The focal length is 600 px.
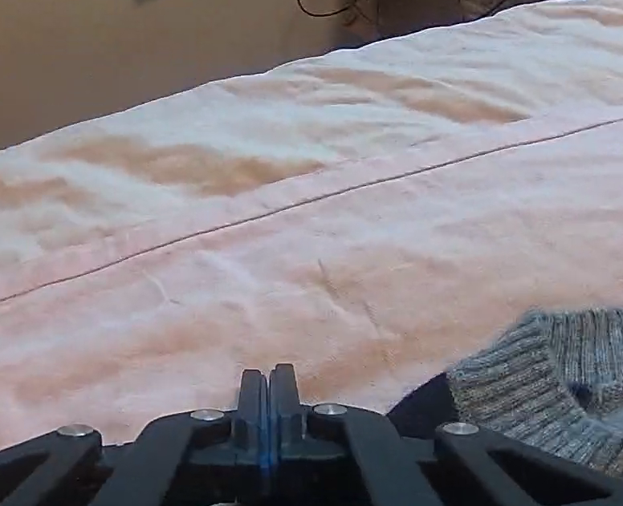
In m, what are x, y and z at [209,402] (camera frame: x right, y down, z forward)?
(-0.027, 0.040, 0.157)

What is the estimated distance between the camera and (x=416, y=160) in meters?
0.23

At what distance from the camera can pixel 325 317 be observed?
0.17 meters

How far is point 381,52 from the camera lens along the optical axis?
31.9 centimetres

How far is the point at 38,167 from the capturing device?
0.968 ft

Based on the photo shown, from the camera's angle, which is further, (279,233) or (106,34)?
(106,34)

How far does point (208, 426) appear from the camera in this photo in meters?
0.10

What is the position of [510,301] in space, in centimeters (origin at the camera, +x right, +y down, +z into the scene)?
(5.6, 1.4, 16.3)

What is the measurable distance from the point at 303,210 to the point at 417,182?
0.04m

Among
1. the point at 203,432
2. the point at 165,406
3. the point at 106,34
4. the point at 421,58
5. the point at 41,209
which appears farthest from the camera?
the point at 106,34

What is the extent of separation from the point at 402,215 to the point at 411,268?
27 mm

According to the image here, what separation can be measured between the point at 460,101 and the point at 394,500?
0.21 m

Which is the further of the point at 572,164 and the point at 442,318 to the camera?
the point at 572,164

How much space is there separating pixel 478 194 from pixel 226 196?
3.79 inches

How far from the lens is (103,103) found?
1.01 meters

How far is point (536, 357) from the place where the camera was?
0.14 m

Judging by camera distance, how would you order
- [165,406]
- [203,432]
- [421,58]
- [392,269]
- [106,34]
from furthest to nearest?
[106,34] > [421,58] > [392,269] > [165,406] > [203,432]

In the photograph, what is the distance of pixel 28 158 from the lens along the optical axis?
1.011ft

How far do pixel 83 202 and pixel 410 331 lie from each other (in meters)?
0.16

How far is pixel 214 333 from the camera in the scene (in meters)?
0.18

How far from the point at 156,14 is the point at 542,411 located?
39.22 inches

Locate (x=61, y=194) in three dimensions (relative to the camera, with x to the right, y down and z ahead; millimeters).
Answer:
(-117, -27, 265)

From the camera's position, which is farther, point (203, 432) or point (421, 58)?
point (421, 58)
